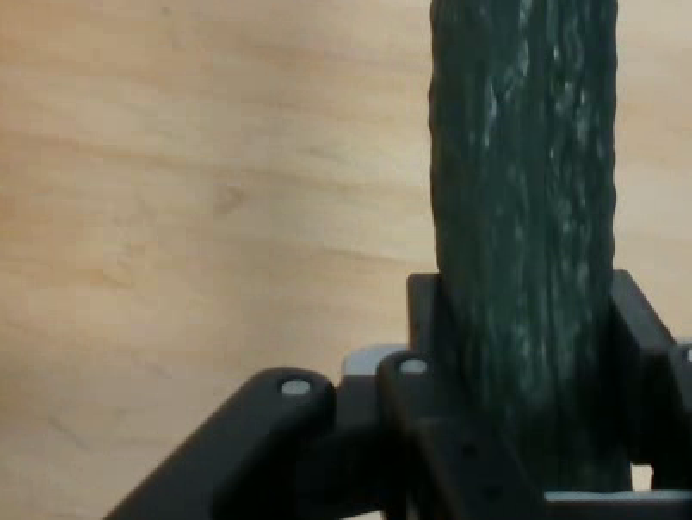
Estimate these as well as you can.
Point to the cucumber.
(532, 145)
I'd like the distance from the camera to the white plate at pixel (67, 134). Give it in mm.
I'd need a view that shows the white plate, and this one doesn't.
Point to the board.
(197, 233)
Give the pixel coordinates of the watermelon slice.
I don't see any watermelon slice in this image.
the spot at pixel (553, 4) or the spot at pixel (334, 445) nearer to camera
The spot at pixel (334, 445) is closest.
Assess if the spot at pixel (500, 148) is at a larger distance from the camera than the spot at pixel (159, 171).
no
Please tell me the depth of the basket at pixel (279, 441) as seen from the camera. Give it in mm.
I can't spot any basket.
